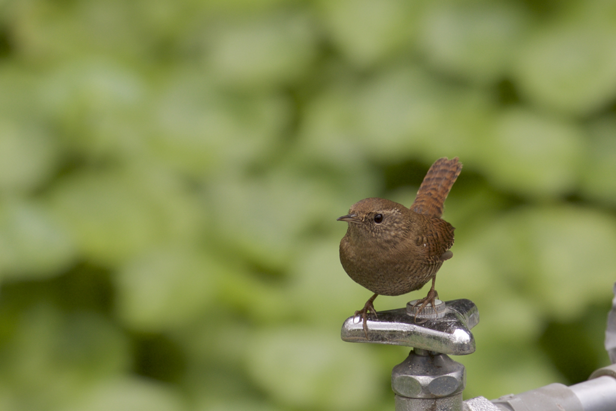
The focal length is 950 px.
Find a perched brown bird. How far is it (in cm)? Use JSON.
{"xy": [400, 239], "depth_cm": 36.8}
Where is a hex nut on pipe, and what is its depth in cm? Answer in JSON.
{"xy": [428, 376], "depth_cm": 34.5}
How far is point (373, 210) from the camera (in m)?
0.370
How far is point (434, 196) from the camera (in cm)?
43.0
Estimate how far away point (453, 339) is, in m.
0.327
